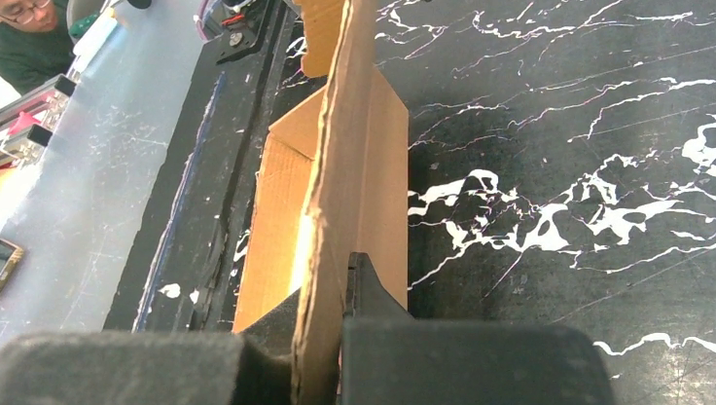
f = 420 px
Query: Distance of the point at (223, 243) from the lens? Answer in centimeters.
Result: 37.2
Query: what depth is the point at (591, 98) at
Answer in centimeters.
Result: 24.6
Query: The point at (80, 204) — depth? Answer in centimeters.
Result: 55.0
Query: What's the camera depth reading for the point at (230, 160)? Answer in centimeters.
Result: 42.2
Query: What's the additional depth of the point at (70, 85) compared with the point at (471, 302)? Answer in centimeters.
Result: 55.1
